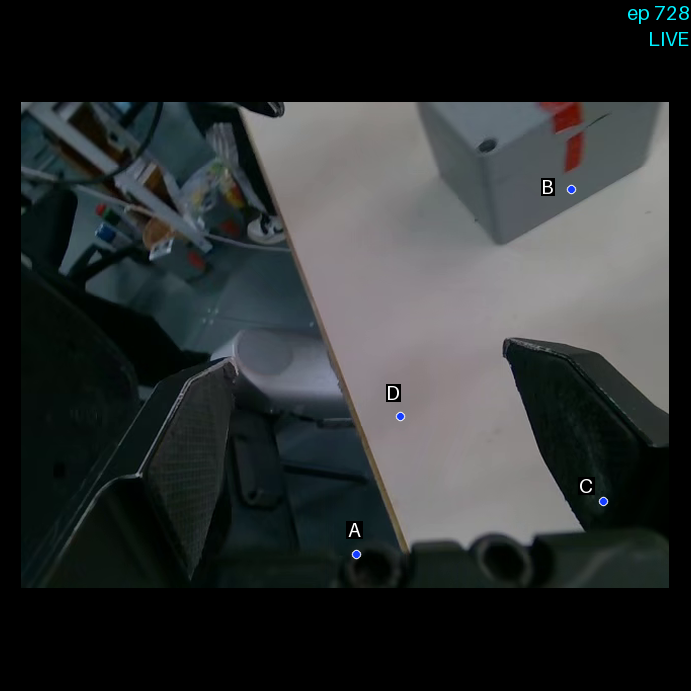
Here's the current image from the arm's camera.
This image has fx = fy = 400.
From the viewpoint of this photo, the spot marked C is 6.7 cm away.
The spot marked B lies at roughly 18.7 cm from the camera.
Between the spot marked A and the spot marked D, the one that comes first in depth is the spot marked A.
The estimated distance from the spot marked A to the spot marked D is 13.6 cm.
